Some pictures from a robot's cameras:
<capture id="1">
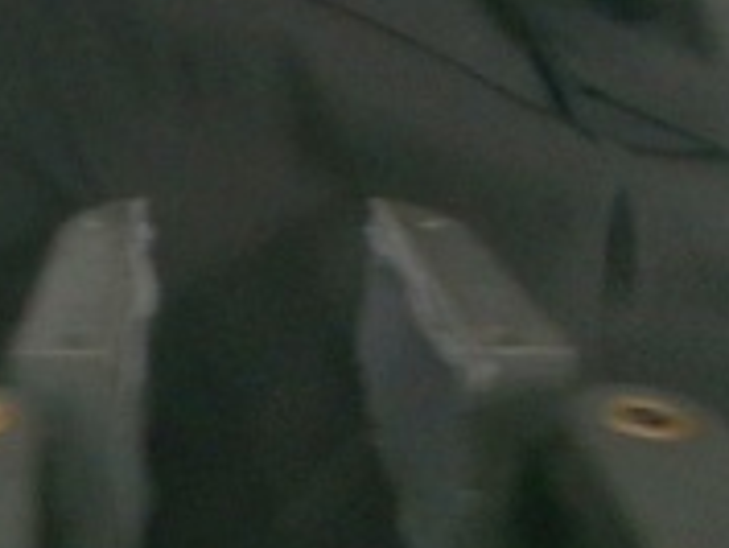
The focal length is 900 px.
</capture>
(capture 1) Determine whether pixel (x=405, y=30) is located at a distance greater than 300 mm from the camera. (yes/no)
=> No.
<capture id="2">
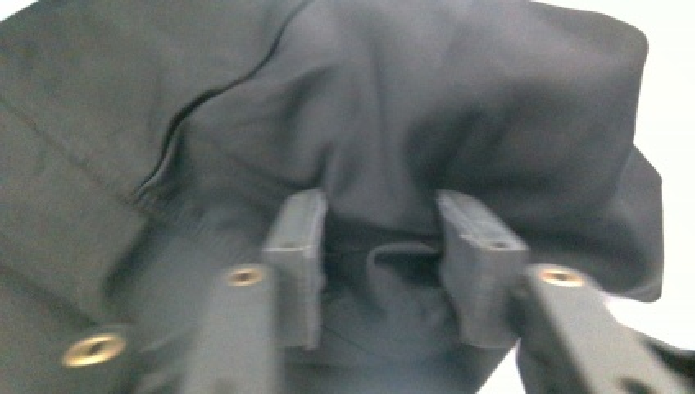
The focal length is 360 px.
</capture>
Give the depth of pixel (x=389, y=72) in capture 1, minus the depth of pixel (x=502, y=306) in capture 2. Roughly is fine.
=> 44 mm.
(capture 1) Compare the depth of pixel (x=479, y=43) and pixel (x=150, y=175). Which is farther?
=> Pixel (x=479, y=43).
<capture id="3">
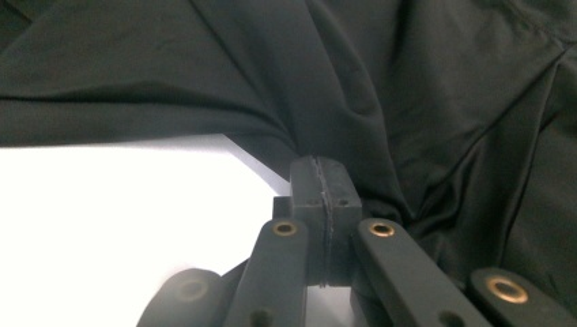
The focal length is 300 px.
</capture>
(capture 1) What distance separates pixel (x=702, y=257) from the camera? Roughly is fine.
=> About 135 mm.
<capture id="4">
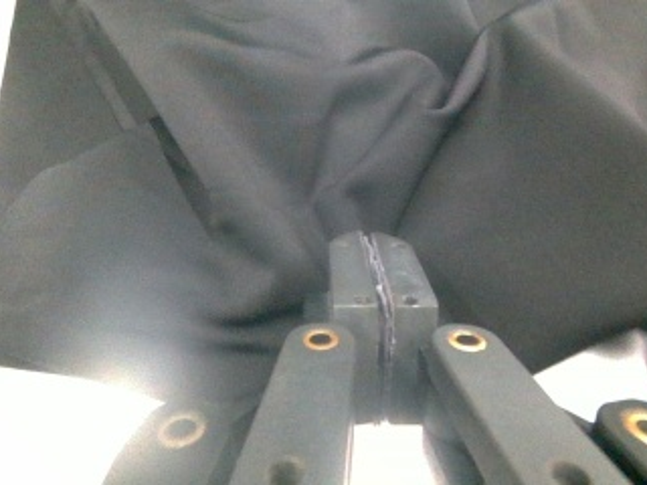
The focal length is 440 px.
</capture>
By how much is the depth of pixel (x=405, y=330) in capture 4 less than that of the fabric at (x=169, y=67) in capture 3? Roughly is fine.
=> 33 mm.
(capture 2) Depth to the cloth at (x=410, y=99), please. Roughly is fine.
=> About 136 mm.
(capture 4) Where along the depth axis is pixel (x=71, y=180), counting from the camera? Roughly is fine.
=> About 126 mm.
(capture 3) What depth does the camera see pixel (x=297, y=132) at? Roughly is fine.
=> About 114 mm.
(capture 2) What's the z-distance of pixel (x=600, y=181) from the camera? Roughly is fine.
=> About 131 mm.
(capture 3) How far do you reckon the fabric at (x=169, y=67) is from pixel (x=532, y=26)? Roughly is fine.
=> About 203 mm.
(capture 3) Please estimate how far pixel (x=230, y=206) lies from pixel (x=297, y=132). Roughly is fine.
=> About 38 mm.
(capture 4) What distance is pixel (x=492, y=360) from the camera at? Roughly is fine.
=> About 66 mm.
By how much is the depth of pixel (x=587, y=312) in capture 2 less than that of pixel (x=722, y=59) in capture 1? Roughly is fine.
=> 83 mm.
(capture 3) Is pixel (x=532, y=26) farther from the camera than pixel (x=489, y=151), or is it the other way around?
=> Pixel (x=532, y=26).
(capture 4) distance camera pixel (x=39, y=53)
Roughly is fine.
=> About 145 mm.
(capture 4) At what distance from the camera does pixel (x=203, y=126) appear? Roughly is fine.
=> About 131 mm.
